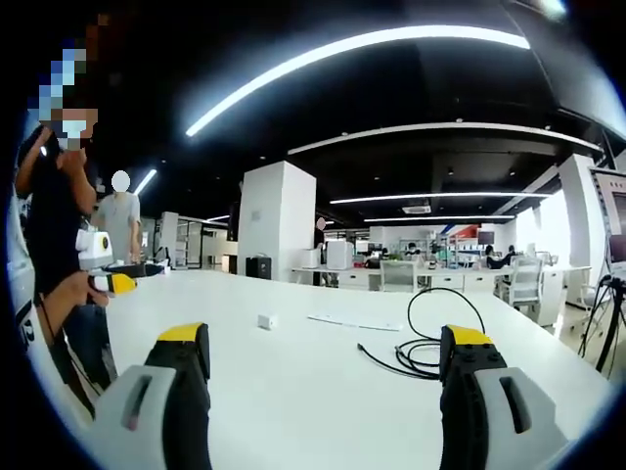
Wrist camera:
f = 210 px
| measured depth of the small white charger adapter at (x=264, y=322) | 52 centimetres |
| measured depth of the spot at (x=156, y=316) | 44 centimetres |
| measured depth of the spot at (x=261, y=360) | 34 centimetres |
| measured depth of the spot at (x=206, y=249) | 529 centimetres |
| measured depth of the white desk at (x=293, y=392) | 25 centimetres |
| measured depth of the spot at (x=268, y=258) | 322 centimetres |
